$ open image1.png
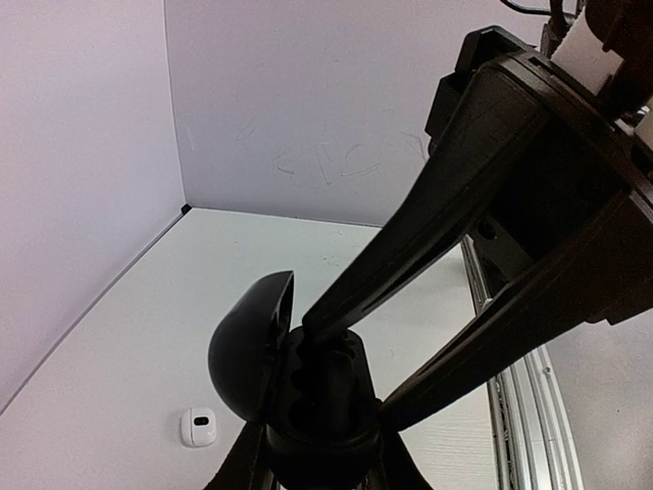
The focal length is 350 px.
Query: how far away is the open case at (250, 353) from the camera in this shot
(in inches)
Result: Approximately 2.5 inches
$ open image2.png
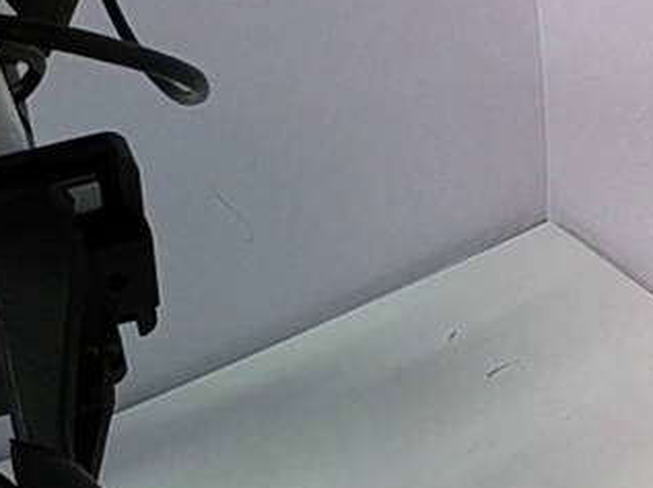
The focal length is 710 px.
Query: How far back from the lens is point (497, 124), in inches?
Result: Approximately 28.0 inches
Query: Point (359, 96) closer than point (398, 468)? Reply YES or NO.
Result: NO
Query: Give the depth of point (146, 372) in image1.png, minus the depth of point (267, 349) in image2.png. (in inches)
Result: -9.4 inches
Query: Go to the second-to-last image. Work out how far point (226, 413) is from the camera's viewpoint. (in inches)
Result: Approximately 16.2 inches
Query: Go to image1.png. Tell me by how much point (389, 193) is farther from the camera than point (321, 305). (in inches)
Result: Approximately 29.6 inches
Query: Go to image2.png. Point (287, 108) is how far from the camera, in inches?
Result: Approximately 23.7 inches
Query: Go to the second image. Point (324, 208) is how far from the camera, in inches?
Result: Approximately 26.0 inches
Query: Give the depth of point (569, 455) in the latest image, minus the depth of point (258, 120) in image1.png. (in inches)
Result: -11.0 inches
